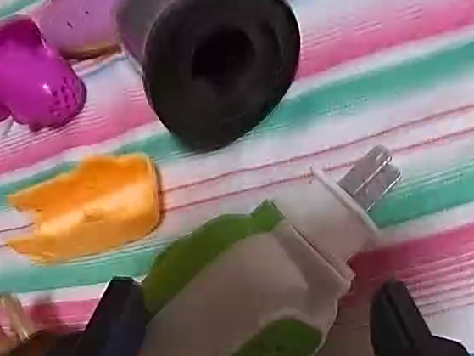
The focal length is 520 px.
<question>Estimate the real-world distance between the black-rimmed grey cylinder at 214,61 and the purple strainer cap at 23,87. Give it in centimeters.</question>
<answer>10.1 cm</answer>
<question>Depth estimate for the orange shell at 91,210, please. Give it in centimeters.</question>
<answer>18.2 cm</answer>
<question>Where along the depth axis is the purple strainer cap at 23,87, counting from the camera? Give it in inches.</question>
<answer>8.5 in</answer>
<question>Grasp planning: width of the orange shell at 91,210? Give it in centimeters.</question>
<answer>3.5 cm</answer>
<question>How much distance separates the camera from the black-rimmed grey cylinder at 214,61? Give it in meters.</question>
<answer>0.172 m</answer>
